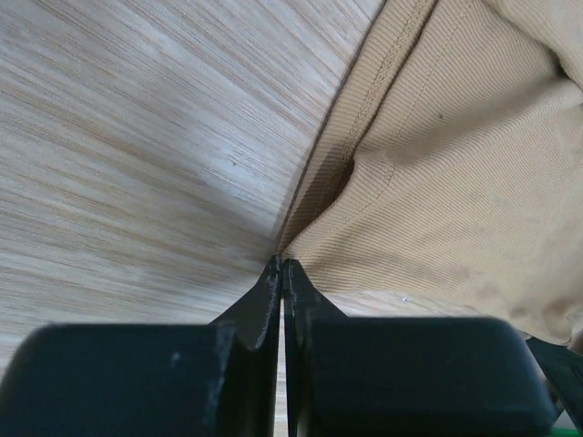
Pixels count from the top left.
[request] Estimate, in the real 3D scene, the distance from the surface at column 181, row 308 to the surface at column 313, row 309. Answer in centimeters. Roughly is fine.
[reply] My estimate is 7 cm.
[request] How much farther from the viewer is the surface at column 148, row 318 than the surface at column 313, row 309? Answer in centimeters. Roughly is fine.
[reply] Roughly 4 cm.
[request] what is distance of the surface at column 201, row 45 to the camera
Answer in centimeters. Roughly is fine.
[reply] Depth: 10 cm.
[request] With the surface at column 107, row 192 as zero, what's the depth of the surface at column 209, row 231? Answer in centimeters. Roughly is fine.
[reply] 2 cm.
[request] How far is the surface at column 523, row 368 from me, looking through this camera? Answer in centimeters. Roughly is fine.
[reply] The camera is 3 cm from the surface at column 523, row 368.
[request] I'd like the distance from the camera to the surface at column 181, row 308. Answer in centimeters. Roughly is fine.
[reply] 14 cm from the camera.
